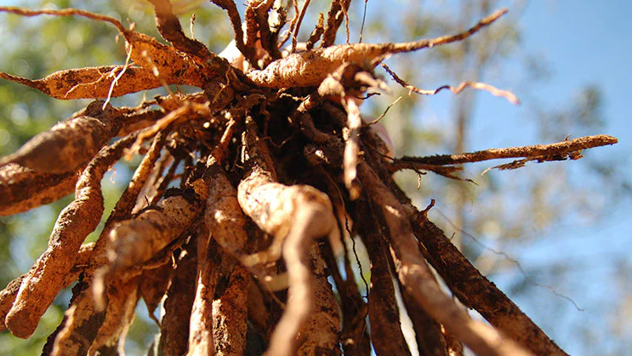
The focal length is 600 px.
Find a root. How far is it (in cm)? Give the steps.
Location: (62, 244)
Edge pixels: (16, 335), (123, 139)
Apparent size = sqrt((123 - 16)**2 + (335 - 139)**2) = 223 px
Real size ~ 16.0 cm
Depth = focal length * real size / apparent size = 600 * 16.0 / 223 = 43.0 cm
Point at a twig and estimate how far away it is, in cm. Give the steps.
Location: (508, 153)
Edge pixels: (390, 165), (617, 140)
Apparent size = sqrt((617 - 390)**2 + (165 - 140)**2) = 228 px
Real size ~ 18.0 cm
Depth = focal length * real size / apparent size = 600 * 18.0 / 228 = 47.4 cm
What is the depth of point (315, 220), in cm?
32.6
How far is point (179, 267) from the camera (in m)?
0.505
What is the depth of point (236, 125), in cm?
49.0
